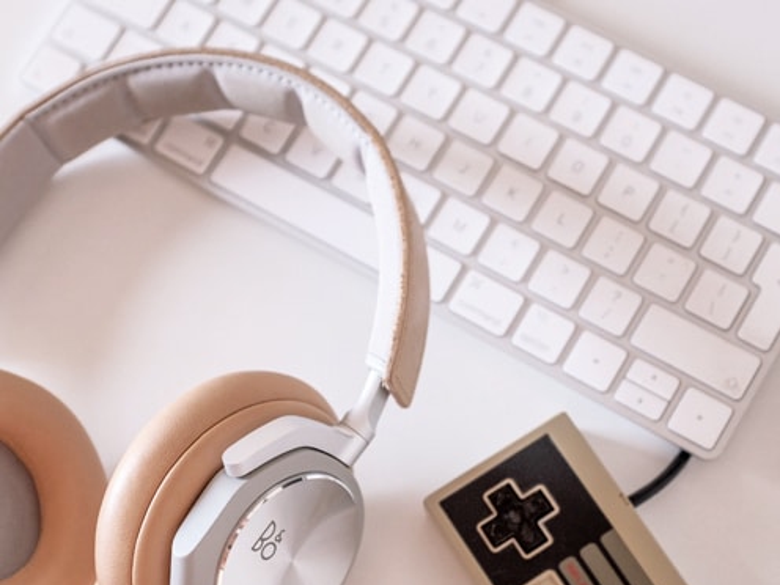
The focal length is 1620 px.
Input: Tell me how far into the scene the headphone ear cup at (176,489) sits, measured from the camera. Round it.
Output: 43cm
Input: Along whichever side is longest, how long is the keyboard key at (695,351)? Round it.
Output: 4cm
Input: How far does the black controller cable at (661,480) lie from the point of view of this shot? Round it.
Output: 50cm
